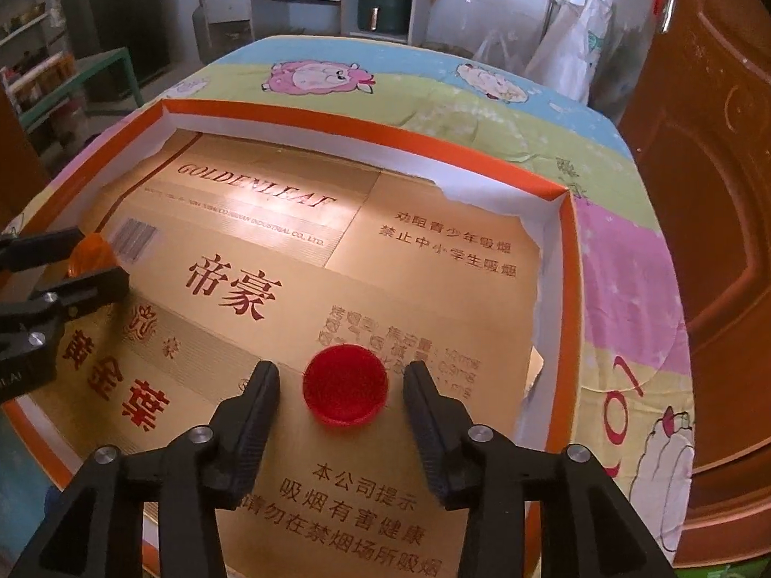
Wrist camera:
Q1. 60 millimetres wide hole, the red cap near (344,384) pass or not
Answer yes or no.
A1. yes

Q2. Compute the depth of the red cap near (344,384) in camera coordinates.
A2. 11.5 centimetres

